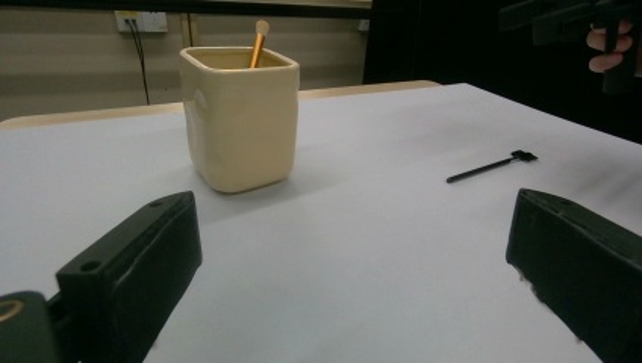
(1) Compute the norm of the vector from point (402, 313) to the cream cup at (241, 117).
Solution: 18.1cm
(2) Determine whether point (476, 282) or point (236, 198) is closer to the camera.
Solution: point (476, 282)
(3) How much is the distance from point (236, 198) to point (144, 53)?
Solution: 128.5cm
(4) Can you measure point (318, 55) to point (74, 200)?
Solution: 166.4cm
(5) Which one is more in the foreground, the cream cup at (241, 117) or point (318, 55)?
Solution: the cream cup at (241, 117)
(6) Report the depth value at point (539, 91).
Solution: 105.7cm
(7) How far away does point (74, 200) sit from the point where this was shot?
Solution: 26.8cm
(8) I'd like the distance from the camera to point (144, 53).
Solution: 128.6cm
